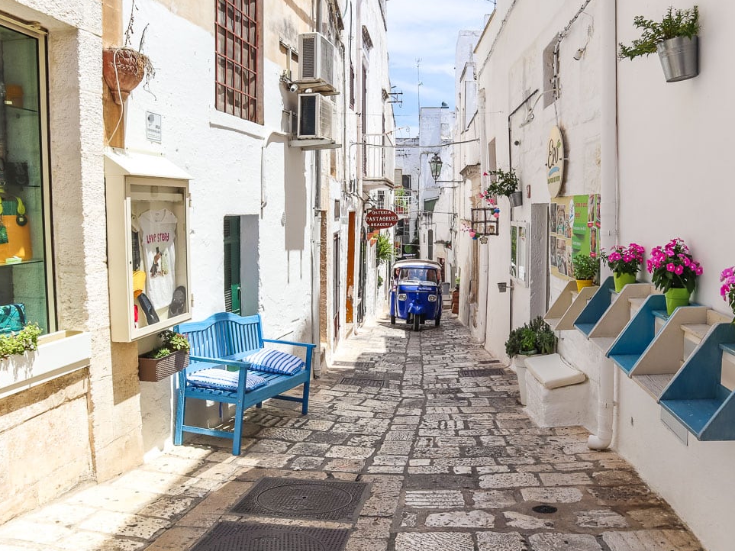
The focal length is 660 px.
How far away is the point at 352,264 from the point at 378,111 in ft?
23.7

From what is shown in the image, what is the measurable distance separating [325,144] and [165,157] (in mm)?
4015

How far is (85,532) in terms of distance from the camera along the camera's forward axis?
391 centimetres

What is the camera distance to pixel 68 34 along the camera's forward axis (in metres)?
4.29

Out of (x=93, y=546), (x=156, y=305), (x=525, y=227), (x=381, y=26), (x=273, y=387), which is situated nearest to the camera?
(x=93, y=546)

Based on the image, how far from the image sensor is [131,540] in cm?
393

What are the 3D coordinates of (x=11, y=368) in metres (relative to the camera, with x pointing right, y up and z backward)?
(-1.99, -0.52, -3.76)

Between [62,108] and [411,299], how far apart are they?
15.2 meters

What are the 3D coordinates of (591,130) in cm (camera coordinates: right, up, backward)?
(220, 142, -635)

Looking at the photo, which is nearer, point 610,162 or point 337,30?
point 610,162

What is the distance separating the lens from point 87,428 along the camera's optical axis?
4.50 m

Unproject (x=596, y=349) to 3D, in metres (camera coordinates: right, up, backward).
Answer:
(2.19, -0.71, -6.25)

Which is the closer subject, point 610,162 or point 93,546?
point 93,546

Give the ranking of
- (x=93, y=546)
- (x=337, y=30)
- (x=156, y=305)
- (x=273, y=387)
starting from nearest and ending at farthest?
(x=93, y=546) < (x=156, y=305) < (x=273, y=387) < (x=337, y=30)

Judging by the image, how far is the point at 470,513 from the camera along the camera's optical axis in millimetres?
4486

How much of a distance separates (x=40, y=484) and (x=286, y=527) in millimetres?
1524

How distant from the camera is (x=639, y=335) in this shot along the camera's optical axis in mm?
4533

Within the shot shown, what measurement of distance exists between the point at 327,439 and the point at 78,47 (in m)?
3.95

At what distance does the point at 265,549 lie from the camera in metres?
3.99

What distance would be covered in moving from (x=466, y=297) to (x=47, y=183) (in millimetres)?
18058

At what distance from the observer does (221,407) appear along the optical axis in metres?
6.51

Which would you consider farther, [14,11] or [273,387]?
[273,387]

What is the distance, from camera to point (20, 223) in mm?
4229
